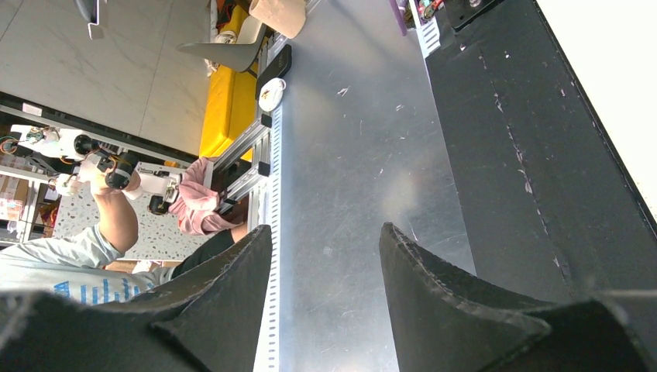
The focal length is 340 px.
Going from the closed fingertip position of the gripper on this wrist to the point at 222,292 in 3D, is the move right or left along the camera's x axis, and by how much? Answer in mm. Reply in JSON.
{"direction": "left", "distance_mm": 24}

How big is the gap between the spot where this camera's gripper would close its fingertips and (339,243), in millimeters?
327

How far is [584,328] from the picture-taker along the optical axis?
0.117 ft

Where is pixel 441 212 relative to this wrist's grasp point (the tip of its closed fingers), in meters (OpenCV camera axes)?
(0.122, 0.008, 0.210)

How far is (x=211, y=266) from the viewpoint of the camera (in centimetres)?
9.4

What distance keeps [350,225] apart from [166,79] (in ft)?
8.910

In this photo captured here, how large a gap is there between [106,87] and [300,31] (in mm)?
2149

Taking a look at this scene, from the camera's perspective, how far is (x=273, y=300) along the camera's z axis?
555mm

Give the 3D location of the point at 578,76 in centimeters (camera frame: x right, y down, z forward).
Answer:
(21.9, -9.9, 29.0)

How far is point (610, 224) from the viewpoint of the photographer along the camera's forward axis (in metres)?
0.246

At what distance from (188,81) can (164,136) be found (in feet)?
1.937

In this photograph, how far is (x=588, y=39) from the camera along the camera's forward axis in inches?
11.52

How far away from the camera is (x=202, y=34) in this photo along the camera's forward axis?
10.074 ft

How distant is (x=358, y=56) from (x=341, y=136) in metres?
0.143

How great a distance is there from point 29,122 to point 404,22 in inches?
98.72

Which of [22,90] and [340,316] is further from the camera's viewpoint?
[22,90]

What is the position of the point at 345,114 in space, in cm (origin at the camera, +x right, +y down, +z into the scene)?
(2.8, -12.1, 54.2)

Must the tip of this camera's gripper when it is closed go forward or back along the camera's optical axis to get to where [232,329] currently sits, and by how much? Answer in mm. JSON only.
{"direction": "back", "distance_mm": 63}

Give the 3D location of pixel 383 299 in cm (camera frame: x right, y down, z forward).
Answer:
(6.4, 12.8, 38.7)

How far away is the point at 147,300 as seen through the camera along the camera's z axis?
2.71 inches

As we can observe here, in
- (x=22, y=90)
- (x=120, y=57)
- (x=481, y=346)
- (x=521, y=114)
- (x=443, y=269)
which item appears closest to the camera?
(x=481, y=346)

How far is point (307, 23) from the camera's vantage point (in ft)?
2.463

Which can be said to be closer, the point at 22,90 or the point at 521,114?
the point at 521,114

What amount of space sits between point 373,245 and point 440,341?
0.354 m

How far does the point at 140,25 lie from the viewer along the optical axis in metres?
2.648

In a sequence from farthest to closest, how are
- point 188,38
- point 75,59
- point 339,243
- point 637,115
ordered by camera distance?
point 188,38 → point 75,59 → point 339,243 → point 637,115

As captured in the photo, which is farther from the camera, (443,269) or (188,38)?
(188,38)
